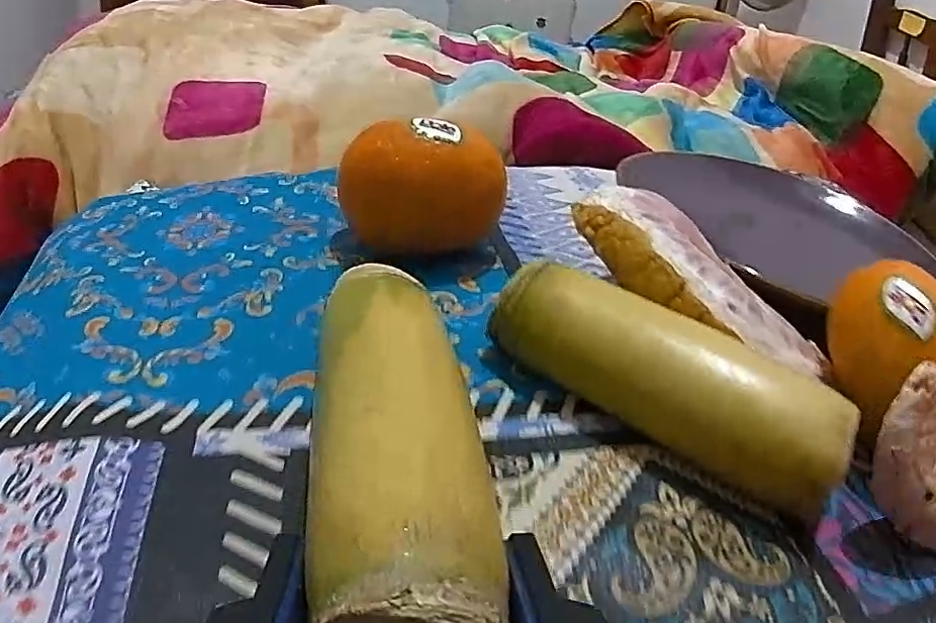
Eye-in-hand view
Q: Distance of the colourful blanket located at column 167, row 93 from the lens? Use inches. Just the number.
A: 20.1
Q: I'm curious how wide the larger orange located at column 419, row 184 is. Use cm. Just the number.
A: 6.4
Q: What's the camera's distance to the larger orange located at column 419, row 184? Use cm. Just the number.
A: 21.4
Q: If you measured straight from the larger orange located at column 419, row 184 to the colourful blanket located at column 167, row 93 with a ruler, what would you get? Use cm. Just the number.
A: 43.4
